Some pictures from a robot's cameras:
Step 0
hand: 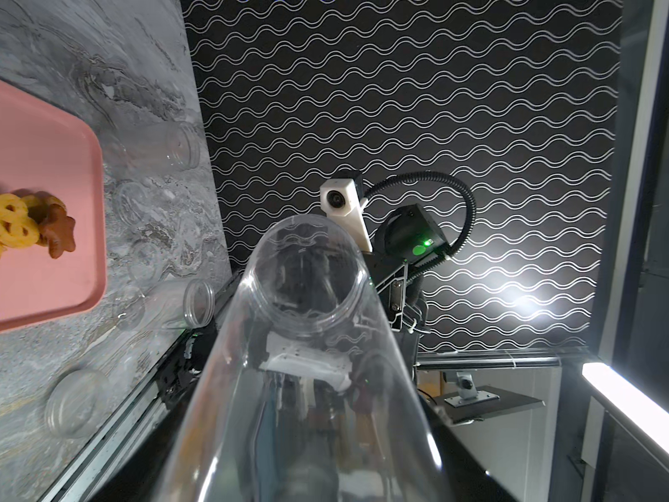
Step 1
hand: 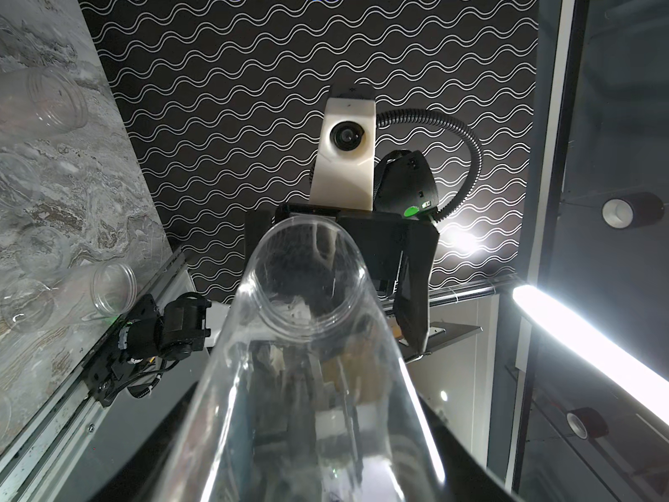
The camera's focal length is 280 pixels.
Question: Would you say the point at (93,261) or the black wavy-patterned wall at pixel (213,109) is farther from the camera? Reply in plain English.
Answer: Between the point at (93,261) and the black wavy-patterned wall at pixel (213,109), the more distant from the lens is the black wavy-patterned wall at pixel (213,109).

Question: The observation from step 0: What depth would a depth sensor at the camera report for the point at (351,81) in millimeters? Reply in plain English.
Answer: The point at (351,81) lies at roughly 663 mm from the camera.

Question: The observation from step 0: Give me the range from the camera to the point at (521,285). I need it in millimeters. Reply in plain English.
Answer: The depth of the point at (521,285) is 773 mm.

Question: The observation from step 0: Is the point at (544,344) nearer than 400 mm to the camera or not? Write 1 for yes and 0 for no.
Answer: 0

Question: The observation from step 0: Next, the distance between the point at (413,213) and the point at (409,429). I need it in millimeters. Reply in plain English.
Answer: The distance of the point at (413,213) from the point at (409,429) is about 286 mm.

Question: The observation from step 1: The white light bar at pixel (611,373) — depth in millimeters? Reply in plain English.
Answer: Measured from the camera, the white light bar at pixel (611,373) is 548 mm away.

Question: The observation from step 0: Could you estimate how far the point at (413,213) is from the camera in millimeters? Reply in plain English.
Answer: Seen from the camera, the point at (413,213) lies at a depth of 337 mm.

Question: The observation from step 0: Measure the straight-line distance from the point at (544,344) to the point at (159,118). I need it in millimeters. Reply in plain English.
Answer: The point at (159,118) lies at a distance from the point at (544,344) of about 1041 mm.

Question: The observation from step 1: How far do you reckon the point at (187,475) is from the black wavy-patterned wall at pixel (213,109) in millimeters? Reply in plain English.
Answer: The distance of the point at (187,475) from the black wavy-patterned wall at pixel (213,109) is about 693 mm.

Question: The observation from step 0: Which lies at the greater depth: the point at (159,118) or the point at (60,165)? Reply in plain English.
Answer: Measured from the camera, the farther of the point at (159,118) and the point at (60,165) is the point at (159,118).

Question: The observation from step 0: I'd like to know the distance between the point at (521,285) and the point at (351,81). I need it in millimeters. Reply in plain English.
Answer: The Euclidean distance from the point at (521,285) to the point at (351,81) measures 637 mm.

